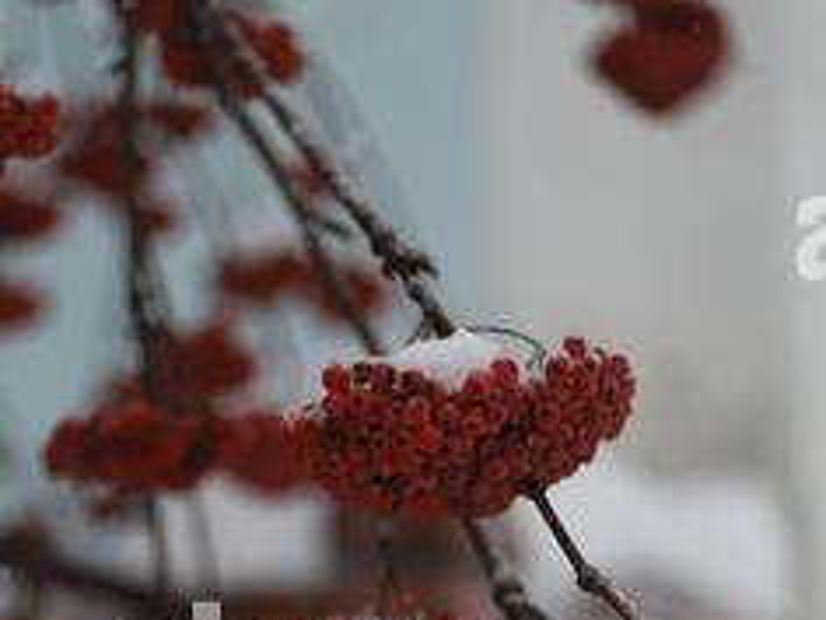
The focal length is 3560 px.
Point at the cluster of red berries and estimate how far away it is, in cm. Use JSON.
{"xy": [460, 425], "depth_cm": 101.0}
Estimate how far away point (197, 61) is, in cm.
116.4
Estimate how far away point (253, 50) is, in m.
1.16
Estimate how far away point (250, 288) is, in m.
1.44
